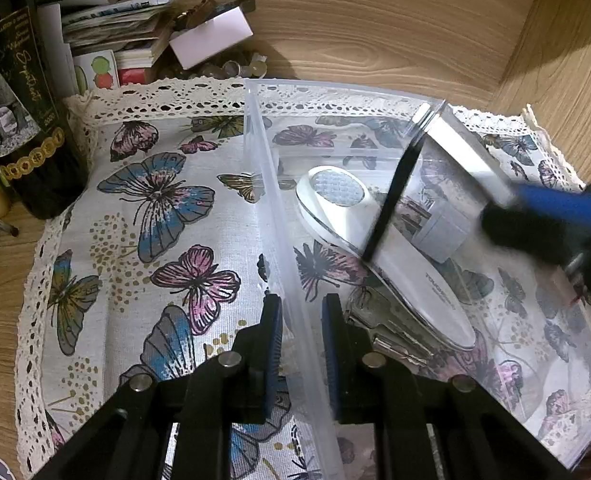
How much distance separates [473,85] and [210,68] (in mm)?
412

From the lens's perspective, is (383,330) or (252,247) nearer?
(383,330)

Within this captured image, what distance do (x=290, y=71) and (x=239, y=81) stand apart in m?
0.127

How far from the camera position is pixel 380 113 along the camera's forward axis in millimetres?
208

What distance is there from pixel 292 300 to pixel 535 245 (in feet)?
0.272

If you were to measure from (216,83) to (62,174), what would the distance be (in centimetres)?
14.9

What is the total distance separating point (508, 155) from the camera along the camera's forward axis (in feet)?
1.054

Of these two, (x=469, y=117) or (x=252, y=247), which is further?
(x=469, y=117)

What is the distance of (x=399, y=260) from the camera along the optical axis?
15.9 cm

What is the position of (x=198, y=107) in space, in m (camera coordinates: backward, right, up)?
(-0.223, -0.084, 0.112)

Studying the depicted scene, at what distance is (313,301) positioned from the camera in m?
0.166

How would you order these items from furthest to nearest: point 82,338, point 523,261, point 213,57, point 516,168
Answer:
point 516,168 → point 213,57 → point 523,261 → point 82,338

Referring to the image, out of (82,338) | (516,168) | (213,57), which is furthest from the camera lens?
(516,168)

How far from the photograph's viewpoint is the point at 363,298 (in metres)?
0.168

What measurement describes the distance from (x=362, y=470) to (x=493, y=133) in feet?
1.398

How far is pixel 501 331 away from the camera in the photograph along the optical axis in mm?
165

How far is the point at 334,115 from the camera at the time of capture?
0.208 meters

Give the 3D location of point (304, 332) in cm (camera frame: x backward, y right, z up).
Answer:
(-8.8, 0.3, -2.9)

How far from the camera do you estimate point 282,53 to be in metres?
0.299

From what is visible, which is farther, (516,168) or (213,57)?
(516,168)

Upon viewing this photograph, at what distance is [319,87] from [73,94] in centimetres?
19.9

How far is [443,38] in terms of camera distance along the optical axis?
0.303 meters

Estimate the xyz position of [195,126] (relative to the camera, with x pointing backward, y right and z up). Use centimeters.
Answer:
(-23.0, -8.7, 9.7)
